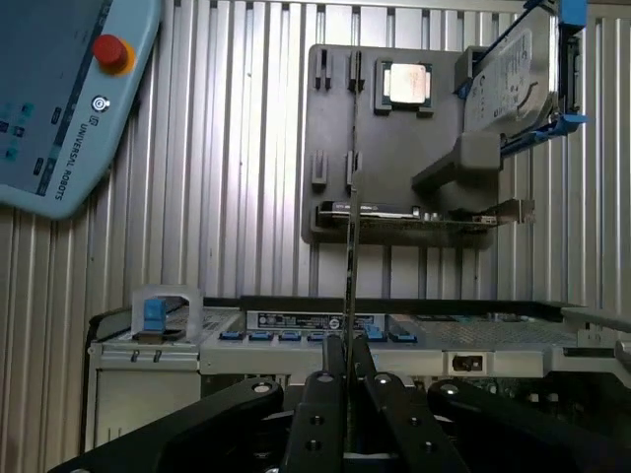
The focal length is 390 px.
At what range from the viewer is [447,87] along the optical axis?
421 millimetres

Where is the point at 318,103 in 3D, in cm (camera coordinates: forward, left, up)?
(41.9, -0.4, 14.8)

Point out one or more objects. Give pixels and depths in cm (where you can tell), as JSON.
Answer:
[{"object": "teach pendant", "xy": [59, 100], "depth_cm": 38.8}, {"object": "ram", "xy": [350, 247]}]

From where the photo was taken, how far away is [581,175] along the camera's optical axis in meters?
0.434

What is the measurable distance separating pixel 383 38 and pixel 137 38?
260mm

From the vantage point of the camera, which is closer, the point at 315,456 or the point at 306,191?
the point at 315,456

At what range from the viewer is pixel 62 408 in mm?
404

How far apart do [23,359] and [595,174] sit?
2.164 ft

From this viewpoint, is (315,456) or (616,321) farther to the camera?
(616,321)

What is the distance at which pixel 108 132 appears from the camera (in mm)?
386

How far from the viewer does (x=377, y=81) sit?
409 mm

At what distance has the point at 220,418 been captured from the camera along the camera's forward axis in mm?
90

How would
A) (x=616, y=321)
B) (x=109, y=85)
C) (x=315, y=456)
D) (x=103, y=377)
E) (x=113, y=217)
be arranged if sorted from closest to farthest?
(x=315, y=456) < (x=103, y=377) < (x=616, y=321) < (x=109, y=85) < (x=113, y=217)

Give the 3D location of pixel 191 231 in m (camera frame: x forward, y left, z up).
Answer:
(0.418, 0.133, 0.011)

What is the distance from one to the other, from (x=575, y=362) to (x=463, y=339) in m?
0.075

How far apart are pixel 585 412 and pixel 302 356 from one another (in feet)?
1.003

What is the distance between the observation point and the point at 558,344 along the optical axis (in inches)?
10.94

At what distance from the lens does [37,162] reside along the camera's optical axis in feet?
1.278
